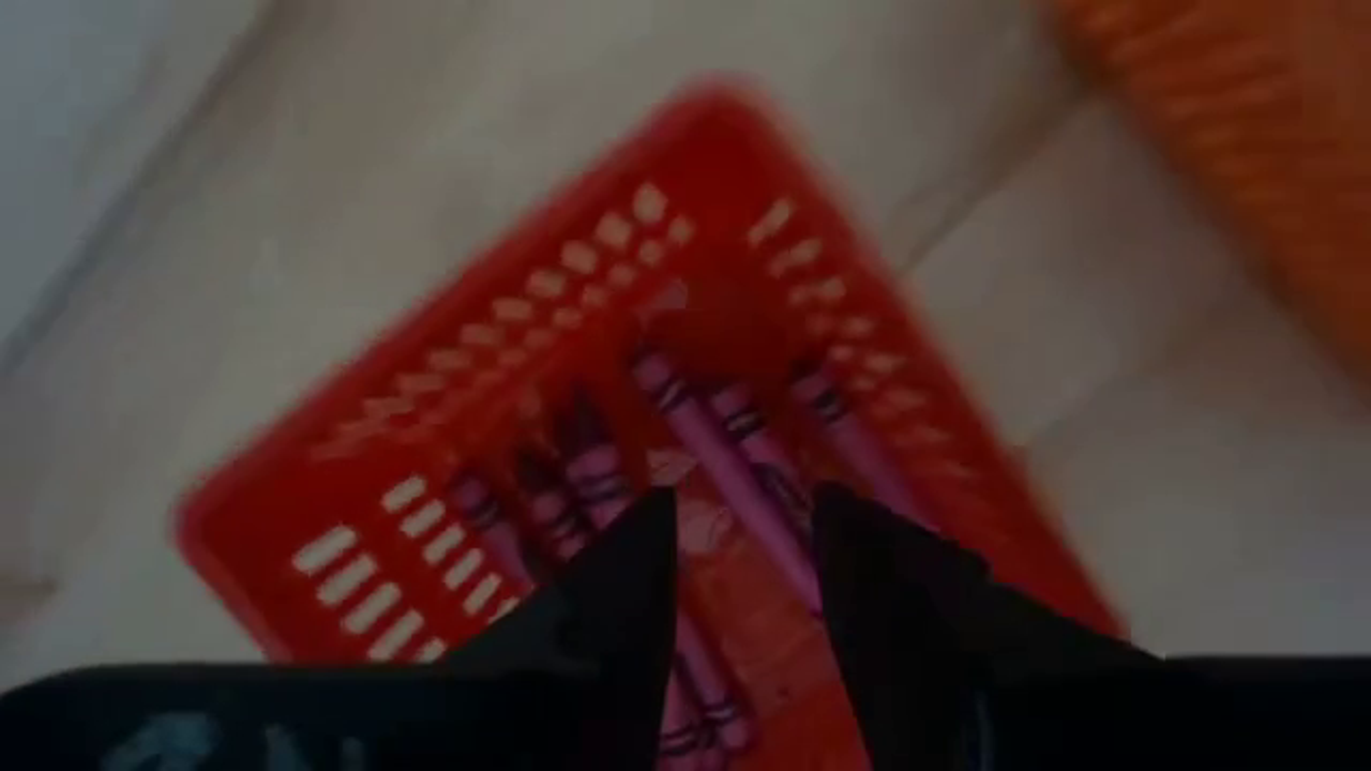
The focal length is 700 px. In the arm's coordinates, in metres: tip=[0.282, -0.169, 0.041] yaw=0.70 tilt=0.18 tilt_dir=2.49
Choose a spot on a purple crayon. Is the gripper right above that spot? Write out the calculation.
Purple crayon: at (697, 429)
Spot straight below the gripper: (745, 445)
Gap right in the image ≈ -0.010 m
Gap up in the image ≈ 0.003 m
Image right, in the arm's axes = (cos(yaw), sin(yaw)) = (cos(0.70), sin(0.70)) = (0.765, 0.644)
Image up, in the arm's axes = (-sin(yaw), cos(yaw)) = (-0.644, 0.765)
Move = gap right · image right + gap up · image up = -0.010 · (0.765, 0.644) + 0.003 · (-0.644, 0.765) = (-0.010, -0.004) m
Goal = tip + move = (0.282, -0.169) + (-0.010, -0.004) = (0.272, -0.173) m
Length of the move = √((-0.010)² + (-0.004)²) = 0.011 m
Lined up (within 0.02 m)? 0.011 < 0.02, so yes
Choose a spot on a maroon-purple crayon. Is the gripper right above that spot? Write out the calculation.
Maroon-purple crayon: at (735, 405)
Spot straight below the gripper: (745, 445)
Gap right in the image ≈ -0.002 m
Gap up in the image ≈ 0.008 m
Image right, in the arm's axes = (cos(yaw), sin(yaw)) = (cos(0.70), sin(0.70)) = (0.765, 0.644)
Image up, in the arm's axes = (-sin(yaw), cos(yaw)) = (-0.644, 0.765)
Move = gap right · image right + gap up · image up = -0.002 · (0.765, 0.644) + 0.008 · (-0.644, 0.765) = (-0.007, 0.005) m
Goal = tip + move = (0.282, -0.169) + (-0.007, 0.005) = (0.275, -0.164) m
Length of the move = √((-0.007)² + 0.005²) = 0.009 m
Lined up (within 0.02 m)? 0.009 < 0.02, so yes
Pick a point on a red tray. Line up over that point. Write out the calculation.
Red tray: at (296, 542)
Spot straight below the gripper: (745, 445)
Gap right in the image ≈ -0.080 m
Gap up in the image ≈ -0.010 m
Image right, in the arm's axes = (cos(yaw), sin(yaw)) = (cos(0.70), sin(0.70)) = (0.765, 0.644)
Image up, in the arm's axes = (-sin(yaw), cos(yaw)) = (-0.644, 0.765)
Move = gap right · image right + gap up · image up = -0.080 · (0.765, 0.644) + (-0.010) · (-0.644, 0.765) = (-0.055, -0.059) m
Goal = tip + move = (0.282, -0.169) + (-0.055, -0.059) = (0.227, -0.228) m
Length of the move = √((-0.055)² + (-0.059)²) = 0.081 m
Lined up before moving (within 0.02 m)? 0.081 ≥ 0.02, so no
